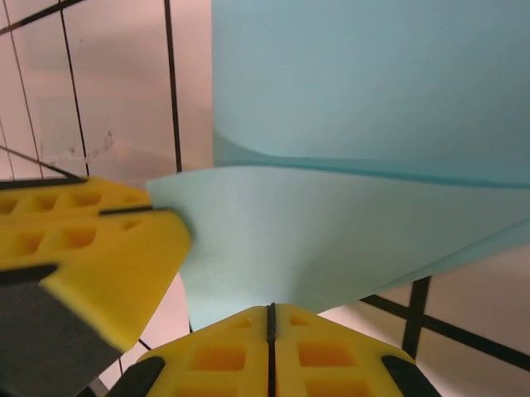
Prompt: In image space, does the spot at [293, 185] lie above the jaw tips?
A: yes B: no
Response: A

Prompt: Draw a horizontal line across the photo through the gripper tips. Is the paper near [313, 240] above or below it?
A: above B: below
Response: A

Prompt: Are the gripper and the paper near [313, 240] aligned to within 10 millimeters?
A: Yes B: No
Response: B

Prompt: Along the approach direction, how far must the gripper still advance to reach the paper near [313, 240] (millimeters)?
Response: 11 millimeters

